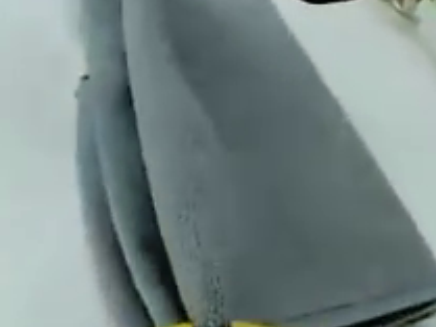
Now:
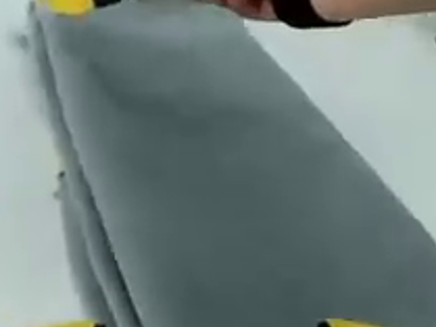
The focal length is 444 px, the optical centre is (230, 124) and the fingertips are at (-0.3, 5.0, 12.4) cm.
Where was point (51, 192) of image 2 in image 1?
[72, 92]
